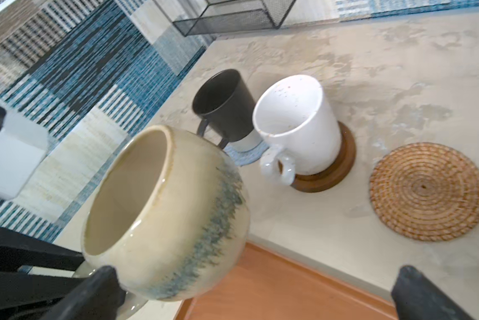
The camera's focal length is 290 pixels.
Q: Can I get the width of the beige cup? Roughly is fine.
A: 11 centimeters.
Q: Any idea how far the rattan coaster at (428, 191) is from the beige cup at (164, 216)? Roughly is fine.
A: 27 centimeters.
Q: The beige cup is how far from the camera? Roughly is fine.
A: 15 centimeters.
